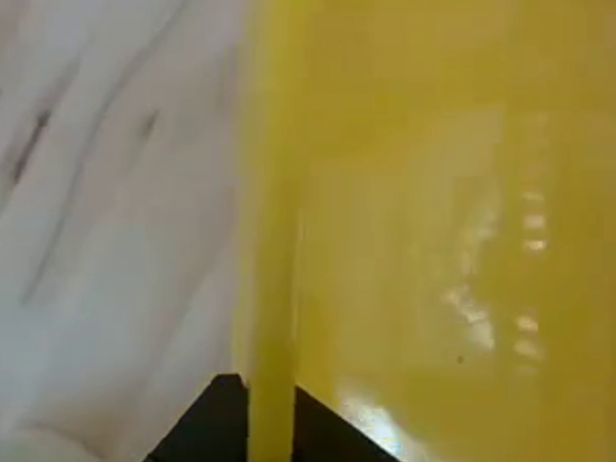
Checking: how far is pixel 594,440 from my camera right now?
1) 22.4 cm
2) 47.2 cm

1) 22.4 cm

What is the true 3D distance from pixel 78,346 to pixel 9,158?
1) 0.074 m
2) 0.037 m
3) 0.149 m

1) 0.074 m

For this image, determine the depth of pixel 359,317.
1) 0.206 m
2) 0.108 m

1) 0.206 m

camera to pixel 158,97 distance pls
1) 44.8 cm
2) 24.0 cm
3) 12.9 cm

2) 24.0 cm

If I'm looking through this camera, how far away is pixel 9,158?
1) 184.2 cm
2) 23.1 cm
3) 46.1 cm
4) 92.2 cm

2) 23.1 cm

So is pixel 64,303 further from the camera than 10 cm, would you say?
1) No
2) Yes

2) Yes

